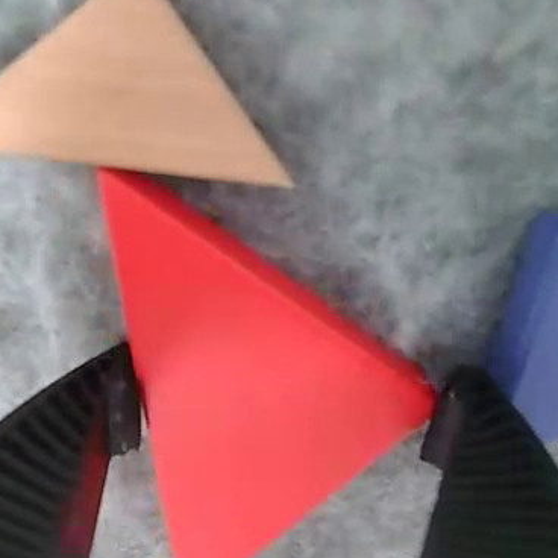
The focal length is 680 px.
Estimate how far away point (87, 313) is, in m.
0.11
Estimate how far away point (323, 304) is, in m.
0.11
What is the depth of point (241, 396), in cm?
10.9
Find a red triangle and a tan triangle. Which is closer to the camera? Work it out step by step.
Red triangle: pixel (275, 399), depth: about 10.9 cm
Tan triangle: pixel (119, 88), depth: about 8.5 cm
Depths: 8.5 < 10.9
Answer: tan triangle
